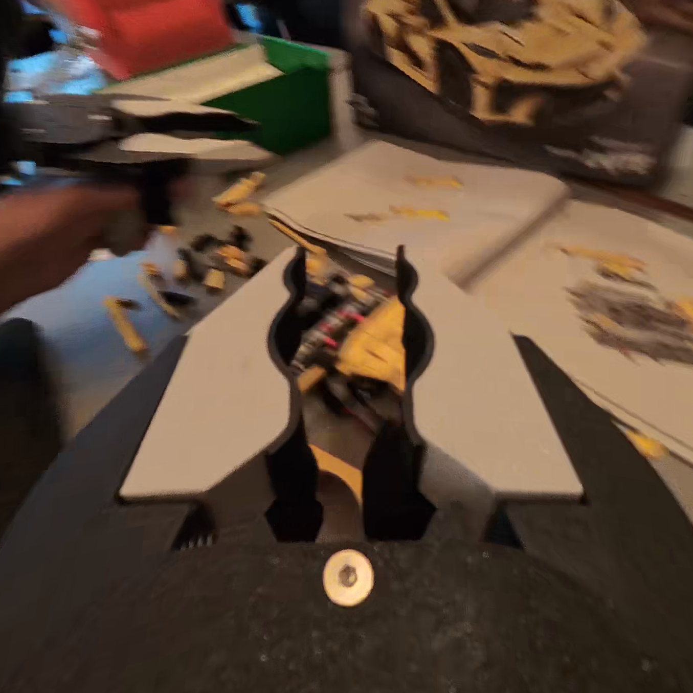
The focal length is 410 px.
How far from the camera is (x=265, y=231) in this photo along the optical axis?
429 millimetres

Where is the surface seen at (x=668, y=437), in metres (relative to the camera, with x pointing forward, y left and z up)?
(0.233, -0.179, -0.047)

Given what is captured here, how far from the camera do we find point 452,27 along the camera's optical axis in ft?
1.27

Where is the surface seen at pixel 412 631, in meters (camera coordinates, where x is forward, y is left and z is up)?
(0.050, -0.007, -0.030)

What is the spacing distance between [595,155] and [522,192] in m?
0.09

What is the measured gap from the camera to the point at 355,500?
244 millimetres

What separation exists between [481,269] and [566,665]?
0.31m

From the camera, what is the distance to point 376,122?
1.746 ft

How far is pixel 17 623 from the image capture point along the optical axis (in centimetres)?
5.5

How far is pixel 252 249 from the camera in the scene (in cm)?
41.3

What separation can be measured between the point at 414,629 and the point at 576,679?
1.6 cm

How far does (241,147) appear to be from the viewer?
286 millimetres

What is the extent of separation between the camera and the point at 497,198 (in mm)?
377

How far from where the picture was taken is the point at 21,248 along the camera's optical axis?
0.933ft

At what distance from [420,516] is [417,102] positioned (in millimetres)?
461

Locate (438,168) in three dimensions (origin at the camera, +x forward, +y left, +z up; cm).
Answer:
(44.8, -10.7, 20.9)
